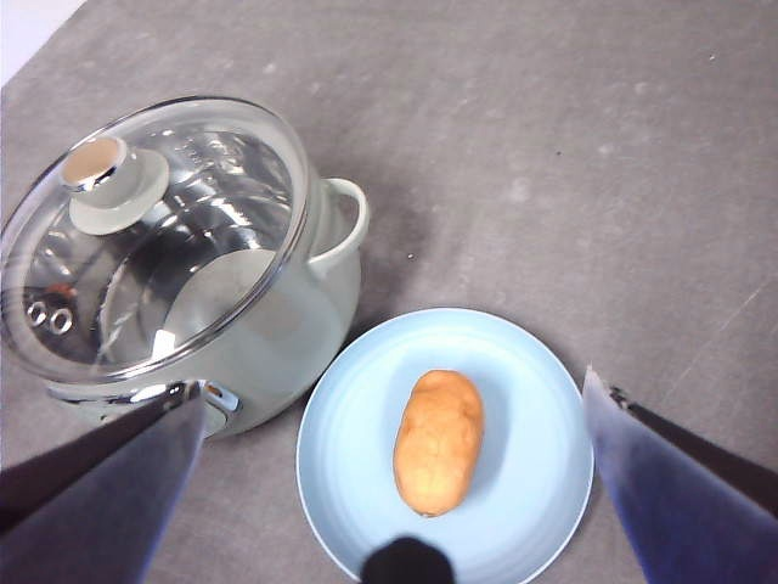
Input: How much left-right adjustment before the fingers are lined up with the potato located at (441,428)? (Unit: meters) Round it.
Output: It comes to 0.03 m right.
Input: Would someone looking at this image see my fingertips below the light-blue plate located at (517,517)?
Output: No.
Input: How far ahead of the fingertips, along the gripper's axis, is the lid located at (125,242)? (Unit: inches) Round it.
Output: Looks like 13 in.
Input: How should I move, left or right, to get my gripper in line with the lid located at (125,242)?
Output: The answer is left.
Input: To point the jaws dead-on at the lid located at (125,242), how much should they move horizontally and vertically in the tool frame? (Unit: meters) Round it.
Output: Shift 0.23 m left and 0.06 m down.
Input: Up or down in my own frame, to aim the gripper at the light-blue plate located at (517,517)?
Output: Move down.
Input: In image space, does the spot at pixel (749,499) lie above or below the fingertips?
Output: The spot at pixel (749,499) appears below the fingertips in the picture.
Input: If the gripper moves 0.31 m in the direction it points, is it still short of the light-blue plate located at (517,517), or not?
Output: no
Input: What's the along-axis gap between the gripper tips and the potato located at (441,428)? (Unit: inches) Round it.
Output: Approx. 7 in.
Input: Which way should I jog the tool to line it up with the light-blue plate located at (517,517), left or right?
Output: I'm going with right.
